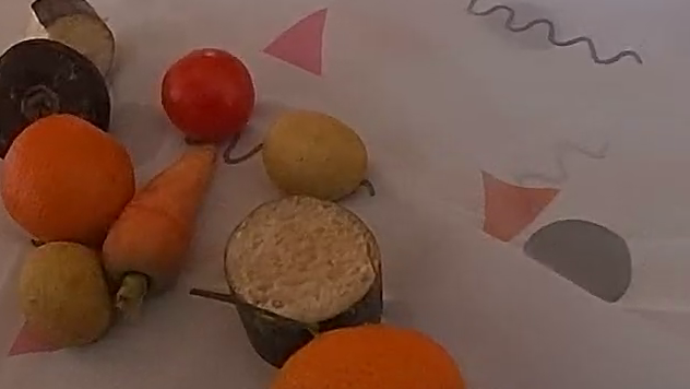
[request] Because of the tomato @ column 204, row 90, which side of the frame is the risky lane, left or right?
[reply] left
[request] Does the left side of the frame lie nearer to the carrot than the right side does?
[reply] yes
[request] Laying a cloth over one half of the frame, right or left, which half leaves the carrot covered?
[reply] left
